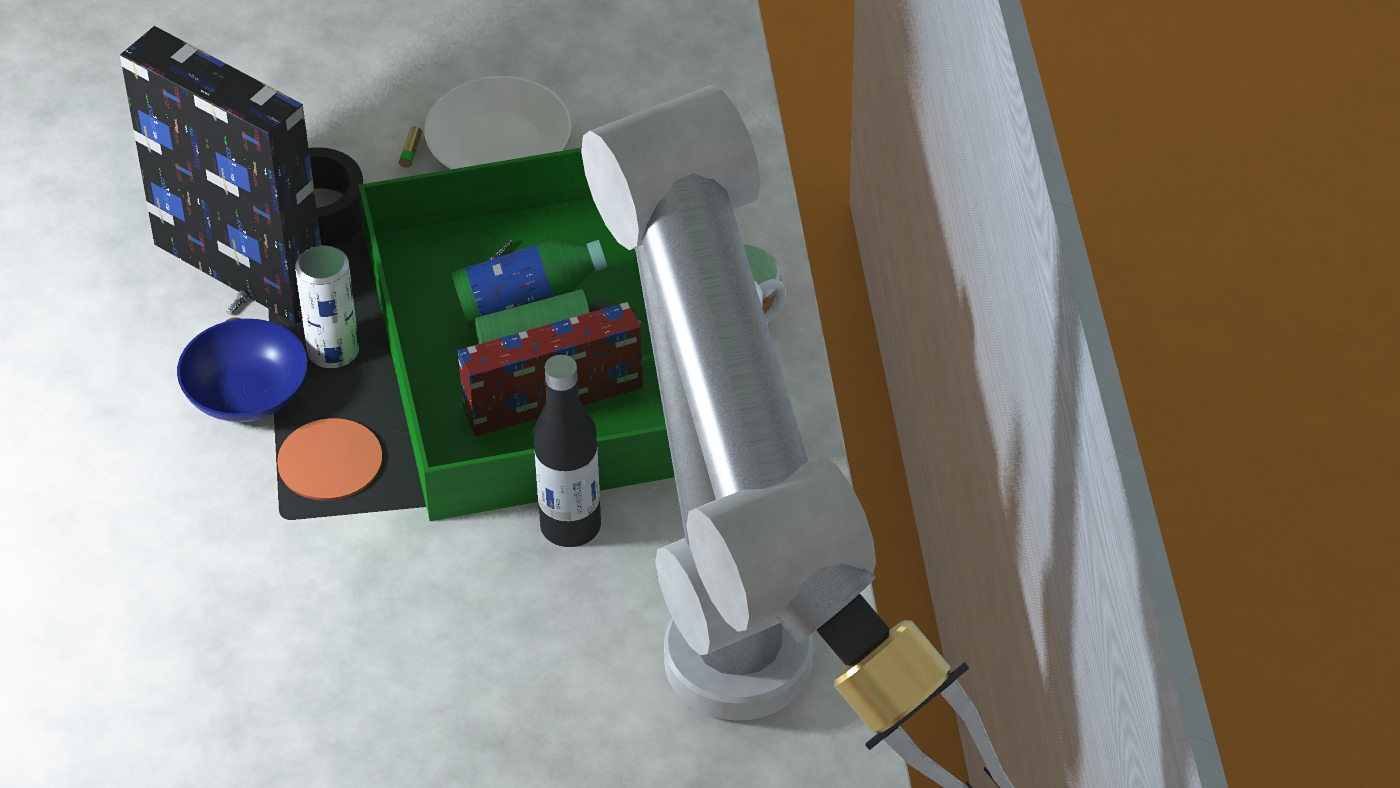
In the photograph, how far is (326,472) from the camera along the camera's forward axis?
3.63 metres

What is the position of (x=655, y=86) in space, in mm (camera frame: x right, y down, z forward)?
(-49, -336, 3992)

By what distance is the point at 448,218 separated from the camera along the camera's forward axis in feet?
12.64

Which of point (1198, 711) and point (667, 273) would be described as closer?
point (1198, 711)

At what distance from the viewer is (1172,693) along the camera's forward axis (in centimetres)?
289.0

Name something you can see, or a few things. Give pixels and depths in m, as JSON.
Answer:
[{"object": "bowl", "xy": [242, 369], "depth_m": 3.720}]

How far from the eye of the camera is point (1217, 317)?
4.61 metres

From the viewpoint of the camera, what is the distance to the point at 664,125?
3.08m

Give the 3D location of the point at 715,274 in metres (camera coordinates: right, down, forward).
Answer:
(0.013, -0.099, 3.026)

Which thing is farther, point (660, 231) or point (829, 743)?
point (829, 743)

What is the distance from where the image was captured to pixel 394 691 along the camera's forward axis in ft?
11.34

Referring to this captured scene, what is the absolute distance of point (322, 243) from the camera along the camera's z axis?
3830 mm

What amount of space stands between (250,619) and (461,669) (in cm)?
21.5

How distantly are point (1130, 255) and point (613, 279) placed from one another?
3.580 ft

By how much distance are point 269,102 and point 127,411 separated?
0.36 metres

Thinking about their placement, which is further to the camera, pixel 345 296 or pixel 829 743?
pixel 345 296

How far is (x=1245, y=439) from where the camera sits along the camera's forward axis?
14.675ft

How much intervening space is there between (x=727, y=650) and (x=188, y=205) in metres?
0.78
